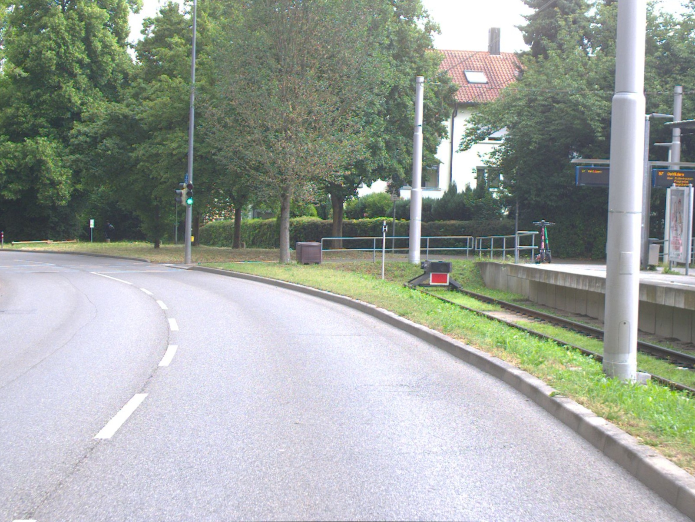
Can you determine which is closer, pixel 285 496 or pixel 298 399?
pixel 285 496

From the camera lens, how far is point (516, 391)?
564 inches

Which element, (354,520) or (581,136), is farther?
(581,136)

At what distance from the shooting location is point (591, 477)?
9.41 metres

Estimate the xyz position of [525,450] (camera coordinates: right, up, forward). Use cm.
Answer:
(128, -135, 1067)

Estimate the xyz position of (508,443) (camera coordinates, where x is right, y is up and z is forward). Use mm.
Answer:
(1172, -1322, 10879)

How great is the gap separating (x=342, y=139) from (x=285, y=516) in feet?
128

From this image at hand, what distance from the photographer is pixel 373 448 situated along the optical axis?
34.5ft

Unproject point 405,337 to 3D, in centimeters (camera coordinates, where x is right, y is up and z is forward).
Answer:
(83, -109, 2134)

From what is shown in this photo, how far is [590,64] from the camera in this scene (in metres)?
56.9

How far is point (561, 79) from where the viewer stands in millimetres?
59307

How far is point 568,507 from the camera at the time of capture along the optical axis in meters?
8.56

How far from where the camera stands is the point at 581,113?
199ft

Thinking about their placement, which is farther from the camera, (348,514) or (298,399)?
(298,399)

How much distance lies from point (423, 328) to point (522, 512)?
13829 millimetres

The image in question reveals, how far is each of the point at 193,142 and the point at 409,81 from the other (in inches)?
377

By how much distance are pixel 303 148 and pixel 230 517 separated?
129 feet

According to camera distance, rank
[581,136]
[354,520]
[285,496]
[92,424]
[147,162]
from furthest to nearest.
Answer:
[147,162] → [581,136] → [92,424] → [285,496] → [354,520]

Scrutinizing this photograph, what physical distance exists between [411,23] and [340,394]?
1817 inches

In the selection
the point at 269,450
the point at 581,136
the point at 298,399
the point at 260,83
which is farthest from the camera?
the point at 581,136

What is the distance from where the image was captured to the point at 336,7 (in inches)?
1833

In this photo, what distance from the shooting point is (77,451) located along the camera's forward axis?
10.3m

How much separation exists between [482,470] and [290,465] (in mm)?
1257
